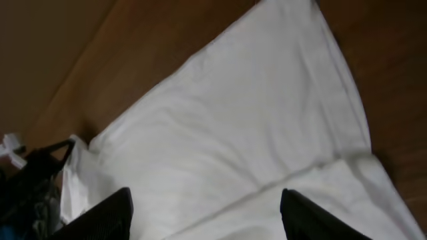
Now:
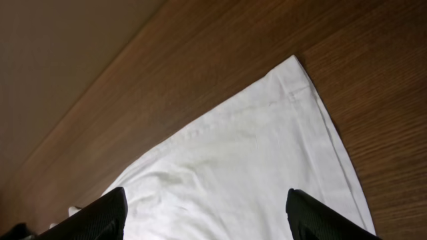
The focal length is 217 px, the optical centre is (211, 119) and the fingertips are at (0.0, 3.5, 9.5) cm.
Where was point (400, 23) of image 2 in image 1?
out of view
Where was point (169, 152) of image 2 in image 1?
[176, 85]
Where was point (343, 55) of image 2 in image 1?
out of view
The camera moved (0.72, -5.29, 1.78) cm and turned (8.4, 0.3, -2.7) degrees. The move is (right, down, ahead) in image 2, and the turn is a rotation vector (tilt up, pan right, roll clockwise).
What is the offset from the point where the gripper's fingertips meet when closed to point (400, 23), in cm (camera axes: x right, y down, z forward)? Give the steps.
Same point in image 1: out of view, so can't triangulate
Estimated depth: about 19.8 cm
Right of the camera: about 17.5 cm
Down from the camera: about -8.9 cm
From the fingertips = (right, down, depth) - fingertips = (17.5, -8.9, 19.8) - (0.0, 3.5, 9.5) = (17.5, -12.4, 10.3) cm
If I closed now, would that point be between the fingertips? no
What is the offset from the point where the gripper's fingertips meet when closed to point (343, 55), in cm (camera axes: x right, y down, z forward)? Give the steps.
Same point in image 1: out of view, so can't triangulate
Estimated depth: about 22.1 cm
Right of the camera: about 13.6 cm
Down from the camera: about -6.6 cm
From the fingertips = (right, down, depth) - fingertips = (13.6, -6.6, 22.1) - (0.0, 3.5, 9.5) = (13.6, -10.1, 12.6) cm
If I closed now, would that point be between the fingertips? no
